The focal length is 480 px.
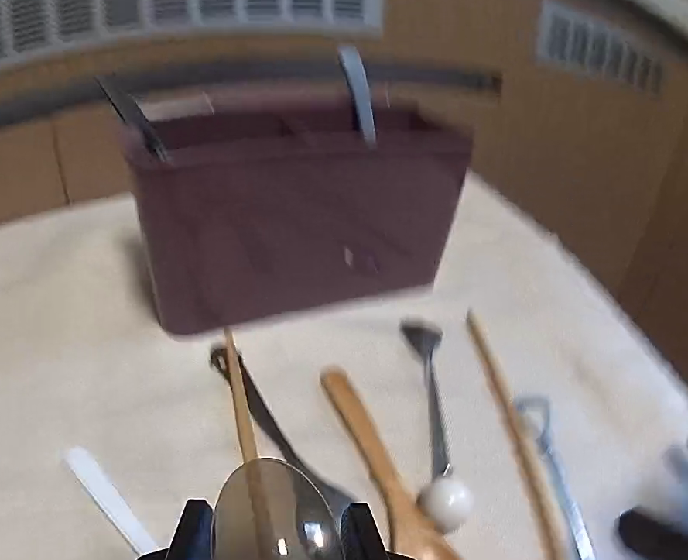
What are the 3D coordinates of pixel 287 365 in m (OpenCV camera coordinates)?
(-0.028, 0.043, 0.236)

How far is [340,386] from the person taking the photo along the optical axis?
0.225 meters

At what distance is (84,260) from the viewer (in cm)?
29.8

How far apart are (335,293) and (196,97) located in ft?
0.748

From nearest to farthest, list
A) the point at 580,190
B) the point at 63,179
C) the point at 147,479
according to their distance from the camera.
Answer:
the point at 147,479, the point at 63,179, the point at 580,190

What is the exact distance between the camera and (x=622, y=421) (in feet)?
0.748

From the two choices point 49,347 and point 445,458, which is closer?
point 445,458

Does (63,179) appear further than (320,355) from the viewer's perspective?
Yes

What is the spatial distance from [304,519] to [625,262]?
83.2 cm

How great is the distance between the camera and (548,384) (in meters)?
0.247

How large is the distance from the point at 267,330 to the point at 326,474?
95mm

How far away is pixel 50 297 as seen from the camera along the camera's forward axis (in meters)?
0.263

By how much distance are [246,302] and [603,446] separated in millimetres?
206

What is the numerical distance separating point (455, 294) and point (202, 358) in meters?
0.165

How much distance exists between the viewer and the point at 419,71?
44.1 centimetres

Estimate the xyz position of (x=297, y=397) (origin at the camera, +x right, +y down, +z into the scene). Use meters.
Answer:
(-0.022, 0.055, 0.219)

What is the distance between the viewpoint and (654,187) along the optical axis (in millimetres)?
675

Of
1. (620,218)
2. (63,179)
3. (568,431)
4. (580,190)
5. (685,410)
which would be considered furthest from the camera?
(620,218)

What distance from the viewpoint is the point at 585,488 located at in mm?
192

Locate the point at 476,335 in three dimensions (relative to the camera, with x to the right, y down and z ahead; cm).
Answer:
(7.8, 3.0, 27.3)

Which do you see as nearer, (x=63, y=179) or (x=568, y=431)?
(x=568, y=431)

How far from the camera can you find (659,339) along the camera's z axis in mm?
723

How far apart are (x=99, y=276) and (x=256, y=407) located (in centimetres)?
15.5
